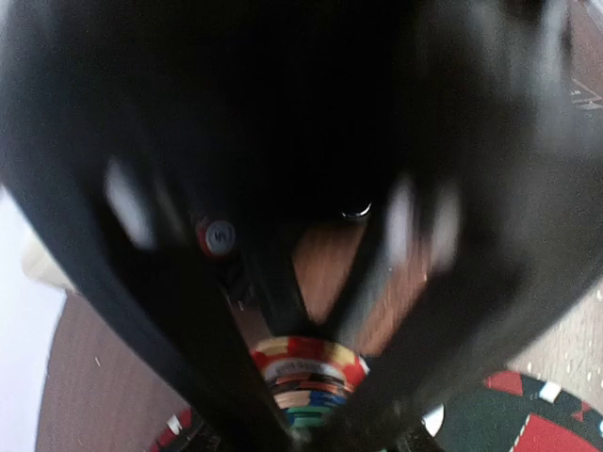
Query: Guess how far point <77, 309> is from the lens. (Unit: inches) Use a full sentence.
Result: The range from the camera to point <77, 309> is 13.3 inches.
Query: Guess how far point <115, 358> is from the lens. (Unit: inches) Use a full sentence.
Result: The range from the camera to point <115, 358> is 11.1 inches.
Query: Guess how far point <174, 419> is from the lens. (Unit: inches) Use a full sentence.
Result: The range from the camera to point <174, 419> is 9.0 inches.
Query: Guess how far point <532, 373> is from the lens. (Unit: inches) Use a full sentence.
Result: The range from the camera to point <532, 373> is 6.3 inches.
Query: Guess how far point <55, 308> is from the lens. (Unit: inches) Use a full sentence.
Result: The range from the camera to point <55, 308> is 13.7 inches.
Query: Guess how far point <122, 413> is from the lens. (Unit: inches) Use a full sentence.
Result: The range from the camera to point <122, 413> is 9.8 inches.
